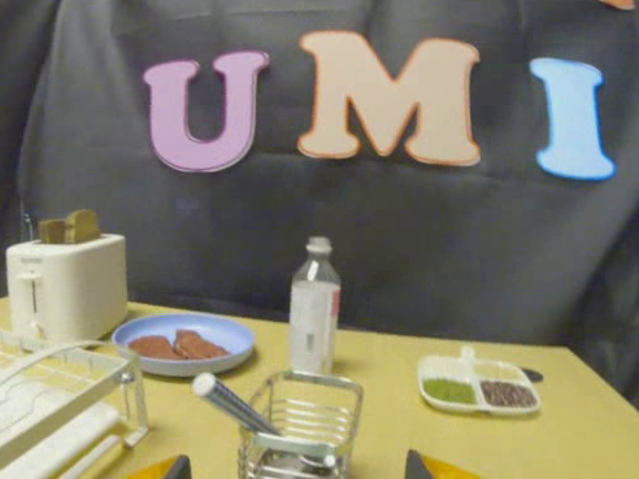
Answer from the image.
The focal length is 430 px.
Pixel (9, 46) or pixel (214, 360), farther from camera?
Pixel (9, 46).
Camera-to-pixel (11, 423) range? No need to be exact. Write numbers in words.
Three hundred five millimetres.
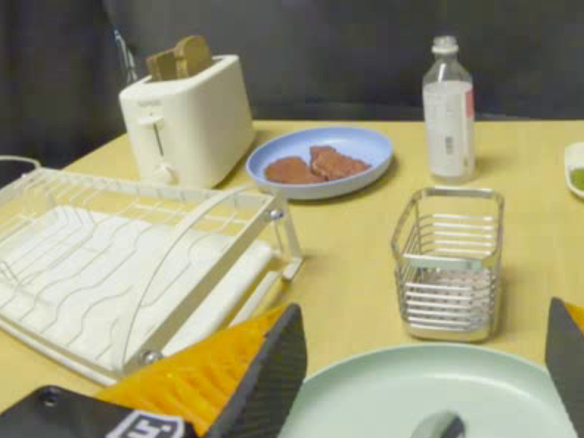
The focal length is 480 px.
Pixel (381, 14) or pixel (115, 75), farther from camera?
Pixel (115, 75).
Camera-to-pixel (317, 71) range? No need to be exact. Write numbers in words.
Nine hundred fourteen millimetres.
